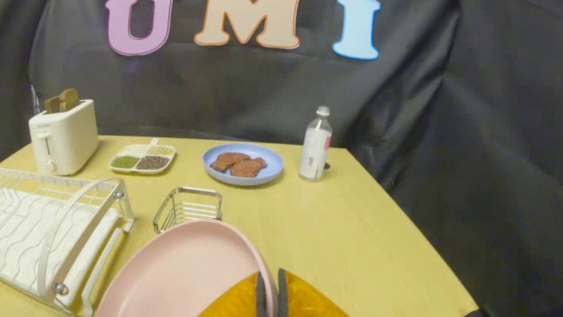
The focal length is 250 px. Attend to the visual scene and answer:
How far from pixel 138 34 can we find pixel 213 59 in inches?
12.12

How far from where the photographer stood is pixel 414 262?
0.39 m

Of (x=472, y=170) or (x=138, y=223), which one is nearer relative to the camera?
(x=138, y=223)

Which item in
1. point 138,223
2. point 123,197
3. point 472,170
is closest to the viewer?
point 123,197

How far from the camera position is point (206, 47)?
2.421 feet

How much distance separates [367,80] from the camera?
828 millimetres

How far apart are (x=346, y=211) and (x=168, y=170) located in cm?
43.8

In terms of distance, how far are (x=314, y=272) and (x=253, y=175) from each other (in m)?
0.30

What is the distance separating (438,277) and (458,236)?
0.50m

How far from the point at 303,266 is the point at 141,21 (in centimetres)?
95.2

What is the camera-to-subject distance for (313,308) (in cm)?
9.1

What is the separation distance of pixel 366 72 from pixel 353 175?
44.3 cm

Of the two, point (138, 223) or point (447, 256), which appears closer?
point (138, 223)

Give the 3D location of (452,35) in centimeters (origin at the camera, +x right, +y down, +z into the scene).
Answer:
(68.0, -58.0, 72.0)

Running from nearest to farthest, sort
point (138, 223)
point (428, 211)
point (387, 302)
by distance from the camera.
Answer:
point (387, 302)
point (138, 223)
point (428, 211)

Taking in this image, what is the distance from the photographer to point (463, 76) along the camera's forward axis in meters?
0.72

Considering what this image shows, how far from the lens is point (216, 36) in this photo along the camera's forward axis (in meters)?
0.73

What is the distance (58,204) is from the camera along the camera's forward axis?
1.152ft

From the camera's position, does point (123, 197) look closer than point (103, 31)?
Yes

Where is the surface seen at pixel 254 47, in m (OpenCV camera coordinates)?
(-0.087, -0.420, 0.760)

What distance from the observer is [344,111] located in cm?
87.2

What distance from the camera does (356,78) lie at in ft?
2.74

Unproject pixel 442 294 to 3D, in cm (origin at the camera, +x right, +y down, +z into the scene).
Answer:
(28.8, 26.5, 31.4)
